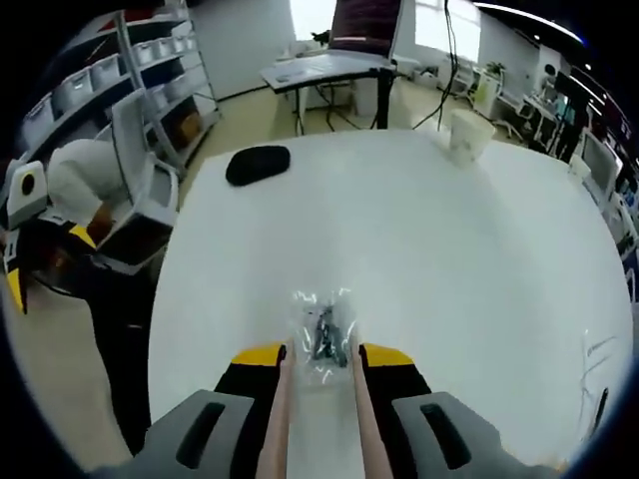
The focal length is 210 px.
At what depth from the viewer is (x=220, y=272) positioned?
208 millimetres

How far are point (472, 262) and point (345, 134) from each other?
290 mm

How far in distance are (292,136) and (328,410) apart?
2107mm

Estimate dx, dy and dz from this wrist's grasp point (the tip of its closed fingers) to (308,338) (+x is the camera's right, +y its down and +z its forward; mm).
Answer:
(-23, 17, 28)

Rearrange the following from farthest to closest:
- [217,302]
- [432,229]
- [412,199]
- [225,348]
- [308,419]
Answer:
1. [412,199]
2. [432,229]
3. [217,302]
4. [225,348]
5. [308,419]

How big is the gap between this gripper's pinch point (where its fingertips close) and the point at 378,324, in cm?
5.5

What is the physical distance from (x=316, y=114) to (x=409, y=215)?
241.9 centimetres

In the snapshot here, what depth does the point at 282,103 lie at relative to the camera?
2.459 metres

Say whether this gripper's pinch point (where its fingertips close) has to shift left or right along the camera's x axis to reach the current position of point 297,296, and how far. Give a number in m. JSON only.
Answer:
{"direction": "left", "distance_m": 0.035}

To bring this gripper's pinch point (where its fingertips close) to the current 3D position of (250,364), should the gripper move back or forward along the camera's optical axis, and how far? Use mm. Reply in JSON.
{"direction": "back", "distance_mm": 51}

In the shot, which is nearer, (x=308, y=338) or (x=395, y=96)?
(x=308, y=338)

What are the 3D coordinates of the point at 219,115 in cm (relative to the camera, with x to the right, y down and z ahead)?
(-152.9, -194.2, 240.0)

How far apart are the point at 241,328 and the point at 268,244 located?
92 mm

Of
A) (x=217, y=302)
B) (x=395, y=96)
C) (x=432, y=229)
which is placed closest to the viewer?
(x=217, y=302)

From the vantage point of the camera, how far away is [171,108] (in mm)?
1300

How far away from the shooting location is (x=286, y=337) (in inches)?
6.60

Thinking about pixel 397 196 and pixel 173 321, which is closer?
pixel 173 321

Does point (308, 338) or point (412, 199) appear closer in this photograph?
point (308, 338)

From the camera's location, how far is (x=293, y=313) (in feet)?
0.589

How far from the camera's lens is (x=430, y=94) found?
105.44 inches

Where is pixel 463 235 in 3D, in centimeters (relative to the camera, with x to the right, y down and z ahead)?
(16.2, -1.4, 20.6)

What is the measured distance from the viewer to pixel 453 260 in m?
0.191

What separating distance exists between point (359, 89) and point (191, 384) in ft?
8.108

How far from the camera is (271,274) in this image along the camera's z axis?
0.203 m

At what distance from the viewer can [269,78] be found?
338mm

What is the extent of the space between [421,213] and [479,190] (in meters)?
0.126

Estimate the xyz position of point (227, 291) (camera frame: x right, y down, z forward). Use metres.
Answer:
(-0.097, 0.045, 0.196)
